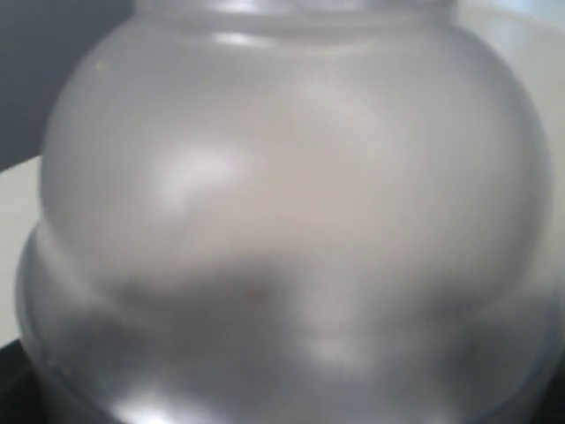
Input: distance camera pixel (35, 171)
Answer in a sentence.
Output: Pixel (35, 171) sits 485mm from the camera.
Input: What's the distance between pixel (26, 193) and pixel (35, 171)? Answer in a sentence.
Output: A string stretched from pixel (26, 193) to pixel (35, 171) would measure 32mm.
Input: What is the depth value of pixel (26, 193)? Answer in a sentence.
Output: Pixel (26, 193) has a depth from the camera of 462mm.
